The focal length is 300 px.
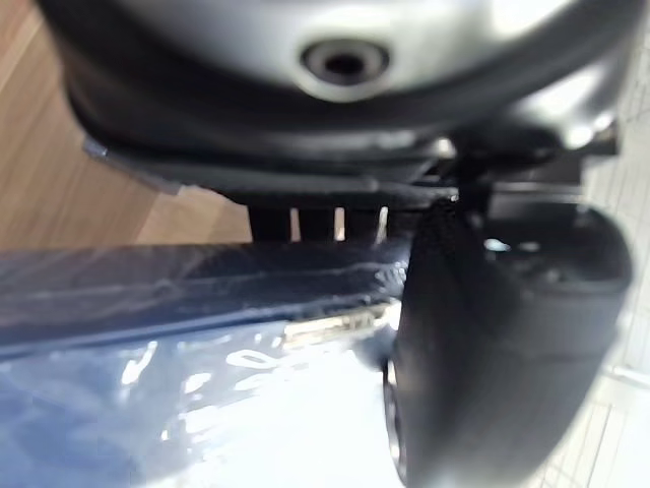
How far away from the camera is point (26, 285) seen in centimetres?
6.5

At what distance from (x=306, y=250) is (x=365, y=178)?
41 millimetres

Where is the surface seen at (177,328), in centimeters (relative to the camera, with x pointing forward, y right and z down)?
(6.9, -3.7, 1.5)

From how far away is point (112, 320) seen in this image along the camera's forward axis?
2.57 inches

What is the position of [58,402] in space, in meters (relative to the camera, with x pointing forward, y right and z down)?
(0.060, -0.056, 0.028)

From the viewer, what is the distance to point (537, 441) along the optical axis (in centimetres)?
6.1

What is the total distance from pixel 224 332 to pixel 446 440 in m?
0.054

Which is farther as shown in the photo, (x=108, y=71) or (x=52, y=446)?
(x=52, y=446)

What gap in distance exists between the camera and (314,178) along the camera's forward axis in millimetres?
60

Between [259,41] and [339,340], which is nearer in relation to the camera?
[259,41]

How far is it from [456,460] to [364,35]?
78mm

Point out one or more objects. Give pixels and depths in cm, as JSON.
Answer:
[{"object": "folder", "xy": [183, 366], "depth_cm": 7.1}]

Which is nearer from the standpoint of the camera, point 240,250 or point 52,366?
point 52,366

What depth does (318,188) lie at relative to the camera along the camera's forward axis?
6.5cm

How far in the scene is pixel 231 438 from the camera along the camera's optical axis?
0.283ft

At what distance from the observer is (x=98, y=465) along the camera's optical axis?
0.235ft

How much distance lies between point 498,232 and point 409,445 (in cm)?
5.8

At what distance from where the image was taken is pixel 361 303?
0.082m
